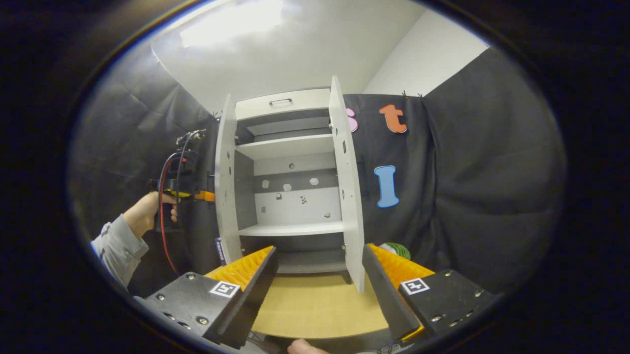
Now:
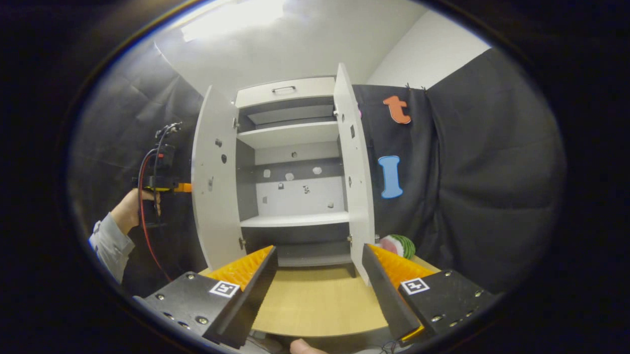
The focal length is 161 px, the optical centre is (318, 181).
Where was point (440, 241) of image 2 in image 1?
[437, 248]
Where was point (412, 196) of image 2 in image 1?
[408, 204]
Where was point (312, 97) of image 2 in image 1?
[308, 110]
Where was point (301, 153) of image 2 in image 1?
[298, 165]
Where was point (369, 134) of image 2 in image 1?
[365, 145]
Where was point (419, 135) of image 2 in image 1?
[415, 144]
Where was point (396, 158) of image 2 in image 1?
[392, 168]
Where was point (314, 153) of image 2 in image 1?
[310, 165]
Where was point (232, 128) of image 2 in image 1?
[233, 139]
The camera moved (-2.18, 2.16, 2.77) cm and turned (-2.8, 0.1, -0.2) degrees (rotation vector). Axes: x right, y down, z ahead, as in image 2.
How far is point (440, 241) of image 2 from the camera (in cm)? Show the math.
In image 1: (437, 248)
Lens distortion: too large to triangulate
Depth ≈ 89.8 cm
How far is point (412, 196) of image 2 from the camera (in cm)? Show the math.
In image 1: (408, 204)
Lens distortion: too large to triangulate
Depth ≈ 98.0 cm
